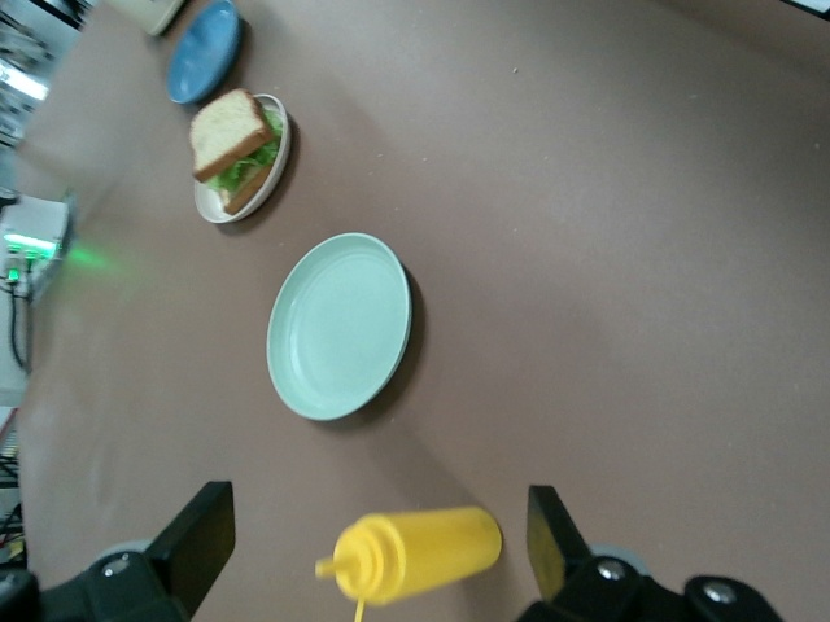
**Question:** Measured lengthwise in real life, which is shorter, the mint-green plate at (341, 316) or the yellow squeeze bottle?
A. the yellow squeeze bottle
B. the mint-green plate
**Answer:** A.

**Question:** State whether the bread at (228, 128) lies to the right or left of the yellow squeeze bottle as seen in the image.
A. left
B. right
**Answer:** A.

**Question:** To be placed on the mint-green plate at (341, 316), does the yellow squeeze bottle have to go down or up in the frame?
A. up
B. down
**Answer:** A.

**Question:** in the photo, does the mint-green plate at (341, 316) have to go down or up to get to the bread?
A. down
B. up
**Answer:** B.

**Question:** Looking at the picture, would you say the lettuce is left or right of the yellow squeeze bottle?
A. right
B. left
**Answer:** B.

